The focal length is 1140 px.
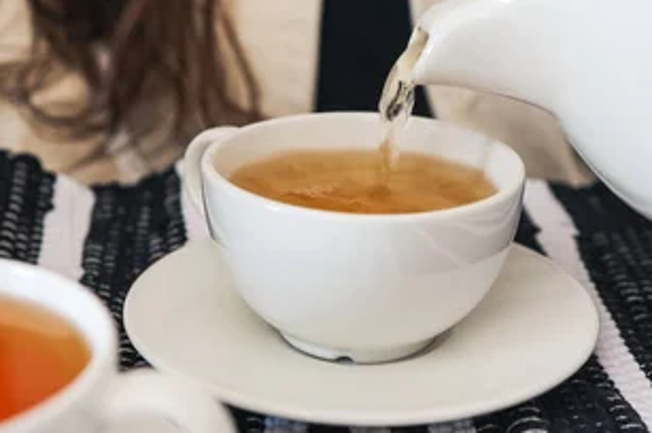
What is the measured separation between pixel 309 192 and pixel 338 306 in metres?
0.08

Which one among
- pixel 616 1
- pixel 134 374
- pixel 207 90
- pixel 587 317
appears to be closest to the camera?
pixel 134 374

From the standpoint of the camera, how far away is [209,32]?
3.36ft

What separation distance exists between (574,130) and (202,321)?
0.19 m

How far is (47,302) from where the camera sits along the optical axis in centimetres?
37

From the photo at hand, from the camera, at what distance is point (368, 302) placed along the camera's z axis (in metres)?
0.46

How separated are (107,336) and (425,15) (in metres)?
0.22

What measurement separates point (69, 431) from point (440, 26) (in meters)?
0.25

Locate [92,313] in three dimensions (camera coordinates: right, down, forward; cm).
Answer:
(-7, 3, 36)

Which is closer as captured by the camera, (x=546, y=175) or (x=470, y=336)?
(x=470, y=336)

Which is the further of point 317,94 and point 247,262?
point 317,94

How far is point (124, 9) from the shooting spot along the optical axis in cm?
105

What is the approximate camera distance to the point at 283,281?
47 cm

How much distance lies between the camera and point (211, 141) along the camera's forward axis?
586mm

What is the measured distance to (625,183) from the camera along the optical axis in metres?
0.51

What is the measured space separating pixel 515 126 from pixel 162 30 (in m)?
0.34

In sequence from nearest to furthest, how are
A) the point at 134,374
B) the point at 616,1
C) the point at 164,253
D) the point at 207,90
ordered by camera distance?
the point at 134,374 → the point at 616,1 → the point at 164,253 → the point at 207,90

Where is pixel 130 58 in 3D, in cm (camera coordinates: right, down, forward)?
(-18, -14, 103)

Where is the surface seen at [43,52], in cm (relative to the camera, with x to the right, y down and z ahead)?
(-28, -16, 112)

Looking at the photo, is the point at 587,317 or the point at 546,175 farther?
the point at 546,175

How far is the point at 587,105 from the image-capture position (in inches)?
19.0

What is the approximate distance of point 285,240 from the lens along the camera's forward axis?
46 cm

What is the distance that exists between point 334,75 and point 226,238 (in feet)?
2.07
